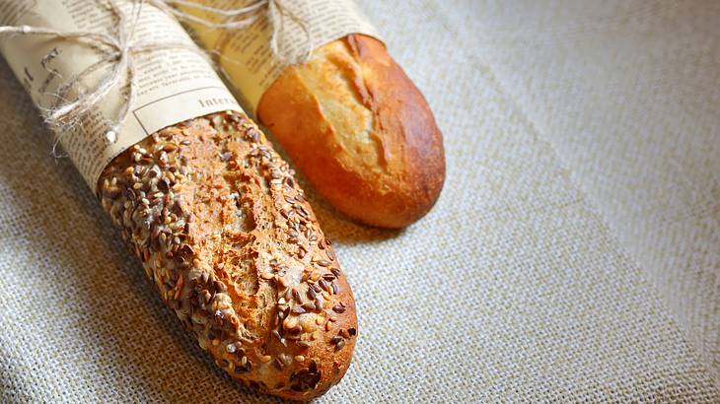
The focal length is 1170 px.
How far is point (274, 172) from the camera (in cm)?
51.8
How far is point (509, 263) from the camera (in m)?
0.57
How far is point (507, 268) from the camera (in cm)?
56.5
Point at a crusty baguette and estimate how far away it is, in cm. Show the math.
Location: (236, 252)
Opposite edges: (153, 134), (328, 386)
Size in the image = sqrt((328 - 153)**2 + (386 - 134)**2) = 307 px
Actual size ~ 13.0 cm
Depth = focal length * actual size / size in the image = 1170 * 13.0 / 307 = 49.5 cm
